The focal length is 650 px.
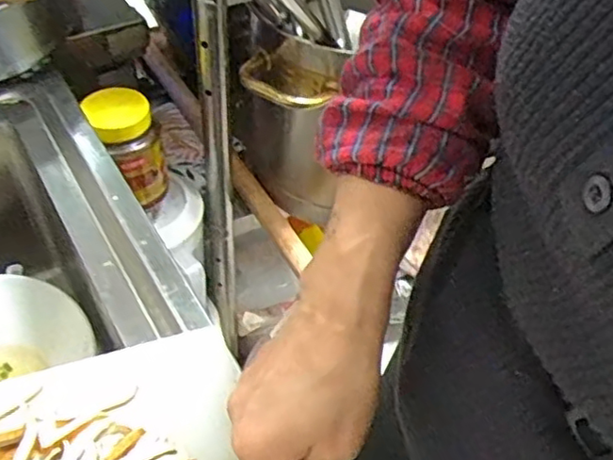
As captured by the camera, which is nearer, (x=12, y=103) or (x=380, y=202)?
(x=380, y=202)

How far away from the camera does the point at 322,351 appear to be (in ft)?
1.06

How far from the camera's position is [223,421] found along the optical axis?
1.494ft

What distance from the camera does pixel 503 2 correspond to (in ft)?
1.03

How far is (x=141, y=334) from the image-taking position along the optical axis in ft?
1.71

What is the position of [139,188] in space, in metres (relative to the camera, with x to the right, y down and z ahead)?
(-0.202, -0.051, 0.792)

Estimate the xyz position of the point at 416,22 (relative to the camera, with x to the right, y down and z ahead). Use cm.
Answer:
(5.3, -10.1, 31.7)

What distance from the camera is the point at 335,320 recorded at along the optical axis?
0.32 m

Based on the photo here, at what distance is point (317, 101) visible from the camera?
0.74 m

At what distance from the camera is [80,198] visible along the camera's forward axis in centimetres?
62.7

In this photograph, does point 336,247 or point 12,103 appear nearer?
point 336,247

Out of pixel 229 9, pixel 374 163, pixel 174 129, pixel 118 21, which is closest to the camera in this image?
pixel 374 163

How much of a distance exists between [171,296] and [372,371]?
0.867 ft

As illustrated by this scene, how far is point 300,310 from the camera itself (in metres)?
0.34

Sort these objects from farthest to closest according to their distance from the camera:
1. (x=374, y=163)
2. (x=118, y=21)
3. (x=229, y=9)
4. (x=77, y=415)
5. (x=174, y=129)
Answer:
(x=174, y=129) → (x=118, y=21) → (x=229, y=9) → (x=77, y=415) → (x=374, y=163)

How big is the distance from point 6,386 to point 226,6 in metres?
0.45

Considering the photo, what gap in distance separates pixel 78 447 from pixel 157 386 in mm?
73

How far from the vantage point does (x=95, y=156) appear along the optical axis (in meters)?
0.66

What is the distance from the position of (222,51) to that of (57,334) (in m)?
0.37

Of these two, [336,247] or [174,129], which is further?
[174,129]

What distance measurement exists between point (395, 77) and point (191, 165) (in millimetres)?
699

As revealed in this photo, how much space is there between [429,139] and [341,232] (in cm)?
6.3

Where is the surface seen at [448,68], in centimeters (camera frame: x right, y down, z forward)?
(6.9, -7.8, 31.8)
